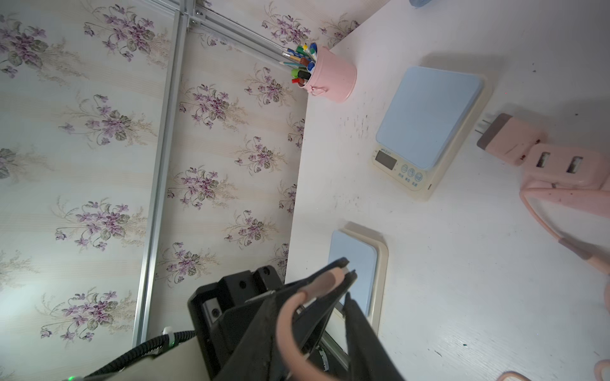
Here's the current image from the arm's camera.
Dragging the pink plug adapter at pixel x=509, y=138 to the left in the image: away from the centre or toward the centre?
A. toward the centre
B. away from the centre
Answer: A. toward the centre
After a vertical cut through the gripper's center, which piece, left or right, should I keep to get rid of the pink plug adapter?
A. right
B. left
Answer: B. left
